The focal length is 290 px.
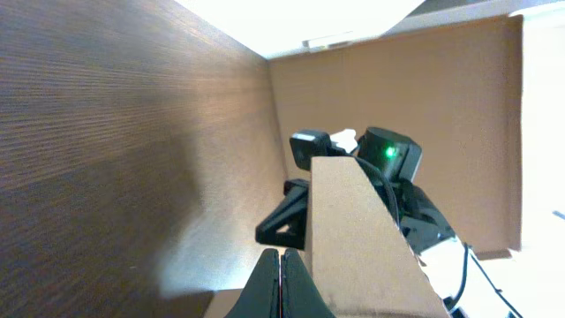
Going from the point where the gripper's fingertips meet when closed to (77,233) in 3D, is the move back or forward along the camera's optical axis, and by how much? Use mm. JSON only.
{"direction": "forward", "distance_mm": 65}

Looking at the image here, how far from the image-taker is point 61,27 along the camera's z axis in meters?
0.172

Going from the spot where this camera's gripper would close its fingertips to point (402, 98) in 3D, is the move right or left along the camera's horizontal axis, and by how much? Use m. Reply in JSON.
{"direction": "right", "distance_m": 0.387}

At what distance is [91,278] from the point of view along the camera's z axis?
0.540 ft

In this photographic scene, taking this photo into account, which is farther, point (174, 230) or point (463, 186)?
point (463, 186)

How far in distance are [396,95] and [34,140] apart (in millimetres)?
951

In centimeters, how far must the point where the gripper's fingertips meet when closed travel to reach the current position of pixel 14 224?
12.7

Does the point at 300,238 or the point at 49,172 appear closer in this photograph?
the point at 49,172

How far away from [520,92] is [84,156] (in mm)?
1161

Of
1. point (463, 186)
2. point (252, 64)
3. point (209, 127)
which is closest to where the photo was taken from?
point (209, 127)

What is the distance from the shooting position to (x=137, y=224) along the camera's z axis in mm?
210

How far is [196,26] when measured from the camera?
38.3 centimetres

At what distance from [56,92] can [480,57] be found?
1076 mm

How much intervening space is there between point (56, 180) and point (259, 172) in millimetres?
446

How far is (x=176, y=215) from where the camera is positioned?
0.264 metres

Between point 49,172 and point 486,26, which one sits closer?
point 49,172

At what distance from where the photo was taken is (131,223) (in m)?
0.205

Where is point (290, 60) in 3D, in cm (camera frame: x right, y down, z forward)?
(2.3, -32.4, 93.5)

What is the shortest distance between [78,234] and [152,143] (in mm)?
101

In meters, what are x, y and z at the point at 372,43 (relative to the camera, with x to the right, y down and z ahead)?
(0.278, -0.366, 0.901)

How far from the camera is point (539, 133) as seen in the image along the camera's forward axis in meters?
1.007

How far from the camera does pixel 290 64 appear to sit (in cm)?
93.8

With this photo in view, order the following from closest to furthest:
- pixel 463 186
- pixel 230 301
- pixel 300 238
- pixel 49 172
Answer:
pixel 49 172 → pixel 300 238 → pixel 230 301 → pixel 463 186

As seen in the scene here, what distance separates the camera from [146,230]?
0.219m

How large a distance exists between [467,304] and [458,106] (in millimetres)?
720

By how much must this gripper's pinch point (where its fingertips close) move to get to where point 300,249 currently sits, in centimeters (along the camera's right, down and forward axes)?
(1.8, 5.8, 19.8)

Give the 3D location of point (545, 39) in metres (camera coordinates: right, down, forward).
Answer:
(0.827, -0.382, 0.900)
